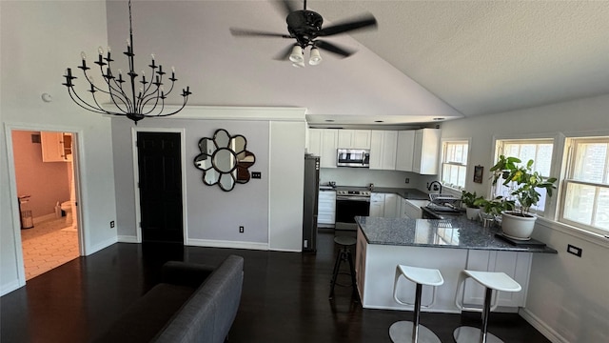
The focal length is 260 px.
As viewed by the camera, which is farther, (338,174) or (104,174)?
(338,174)

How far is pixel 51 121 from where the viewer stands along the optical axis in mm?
3391

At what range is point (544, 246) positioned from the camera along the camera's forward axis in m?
2.55

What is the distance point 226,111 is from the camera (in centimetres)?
416

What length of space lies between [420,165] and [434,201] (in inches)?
43.6

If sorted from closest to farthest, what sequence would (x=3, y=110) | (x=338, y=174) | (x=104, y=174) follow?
1. (x=3, y=110)
2. (x=104, y=174)
3. (x=338, y=174)

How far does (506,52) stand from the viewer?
7.13 feet

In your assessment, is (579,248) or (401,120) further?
(401,120)

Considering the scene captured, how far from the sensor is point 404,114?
4117 millimetres

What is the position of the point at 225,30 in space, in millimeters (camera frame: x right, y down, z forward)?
(-1151, -2047, 3715)

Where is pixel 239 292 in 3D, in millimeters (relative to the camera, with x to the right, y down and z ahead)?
(-601, 1109, 2363)

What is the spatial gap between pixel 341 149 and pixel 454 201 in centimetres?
248

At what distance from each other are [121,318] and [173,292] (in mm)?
435

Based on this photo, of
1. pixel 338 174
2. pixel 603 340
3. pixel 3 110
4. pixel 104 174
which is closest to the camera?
pixel 603 340

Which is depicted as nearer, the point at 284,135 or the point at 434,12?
the point at 434,12

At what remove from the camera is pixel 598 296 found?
211 cm

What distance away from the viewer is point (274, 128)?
4.24m

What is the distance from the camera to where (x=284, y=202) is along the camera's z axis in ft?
14.3

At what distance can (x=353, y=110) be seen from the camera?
417 centimetres

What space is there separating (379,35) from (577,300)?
3.13m

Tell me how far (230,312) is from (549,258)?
3.11 meters

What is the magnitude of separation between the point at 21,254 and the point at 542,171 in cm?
619

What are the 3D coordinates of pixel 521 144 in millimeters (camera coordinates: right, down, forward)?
(2643, -330, 3117)
